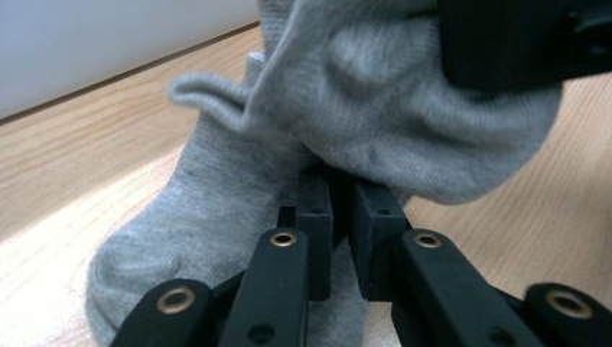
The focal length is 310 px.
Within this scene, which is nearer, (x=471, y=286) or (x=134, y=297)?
(x=471, y=286)

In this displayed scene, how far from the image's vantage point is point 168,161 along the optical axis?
0.385 ft

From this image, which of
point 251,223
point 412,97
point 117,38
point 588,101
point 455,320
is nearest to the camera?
point 455,320

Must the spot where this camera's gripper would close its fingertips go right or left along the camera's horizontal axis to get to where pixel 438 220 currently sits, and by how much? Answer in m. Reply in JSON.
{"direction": "right", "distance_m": 0.042}

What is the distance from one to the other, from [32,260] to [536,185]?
0.20 metres

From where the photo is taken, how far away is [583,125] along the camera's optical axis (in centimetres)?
17.7

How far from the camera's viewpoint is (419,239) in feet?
0.21

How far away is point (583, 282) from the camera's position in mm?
121

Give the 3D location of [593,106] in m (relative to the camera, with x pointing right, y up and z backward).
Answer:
(0.174, 0.041, -0.189)

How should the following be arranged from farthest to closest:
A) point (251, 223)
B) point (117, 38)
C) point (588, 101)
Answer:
point (588, 101) → point (117, 38) → point (251, 223)

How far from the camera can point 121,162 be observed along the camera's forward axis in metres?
0.11

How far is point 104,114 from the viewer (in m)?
0.12

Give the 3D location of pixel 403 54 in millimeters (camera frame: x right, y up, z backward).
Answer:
(20, 24, -63)

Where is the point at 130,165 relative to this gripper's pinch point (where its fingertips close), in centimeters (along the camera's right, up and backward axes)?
(-7.4, 0.5, -0.2)

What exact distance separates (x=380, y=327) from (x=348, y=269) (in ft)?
0.06

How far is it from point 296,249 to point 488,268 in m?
0.09

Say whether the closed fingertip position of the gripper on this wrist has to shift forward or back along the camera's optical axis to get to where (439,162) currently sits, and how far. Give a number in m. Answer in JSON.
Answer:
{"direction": "back", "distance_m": 0.037}

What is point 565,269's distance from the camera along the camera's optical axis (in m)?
0.12

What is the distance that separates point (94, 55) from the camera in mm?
117

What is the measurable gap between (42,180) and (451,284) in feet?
0.42

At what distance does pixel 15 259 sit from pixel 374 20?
118 mm

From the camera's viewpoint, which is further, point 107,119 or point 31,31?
point 107,119

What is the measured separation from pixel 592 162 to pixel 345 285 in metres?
0.16

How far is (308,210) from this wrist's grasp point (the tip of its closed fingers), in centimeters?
4.1

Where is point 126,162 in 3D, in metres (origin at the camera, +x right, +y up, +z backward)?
(-0.066, 0.004, -0.114)

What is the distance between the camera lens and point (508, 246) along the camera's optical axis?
0.12 metres

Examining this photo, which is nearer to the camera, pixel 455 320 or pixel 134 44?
pixel 455 320
